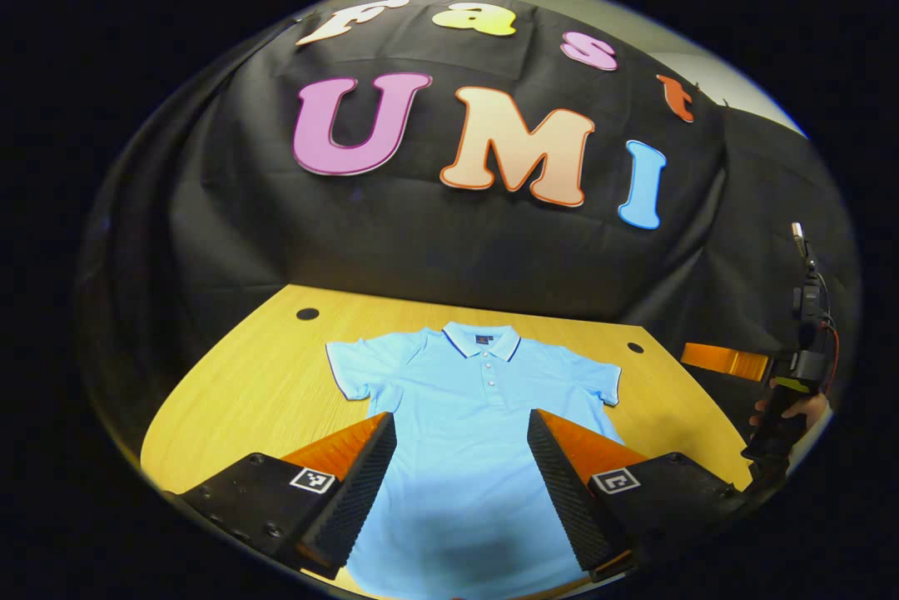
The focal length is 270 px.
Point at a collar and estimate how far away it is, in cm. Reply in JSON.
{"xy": [460, 334], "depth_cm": 54.5}
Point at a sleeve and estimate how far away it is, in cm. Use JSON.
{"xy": [368, 361], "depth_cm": 42.4}
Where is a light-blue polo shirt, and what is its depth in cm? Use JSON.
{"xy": [460, 401], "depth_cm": 37.9}
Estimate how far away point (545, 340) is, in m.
0.596
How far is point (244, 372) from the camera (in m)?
0.303
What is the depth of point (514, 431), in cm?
32.9
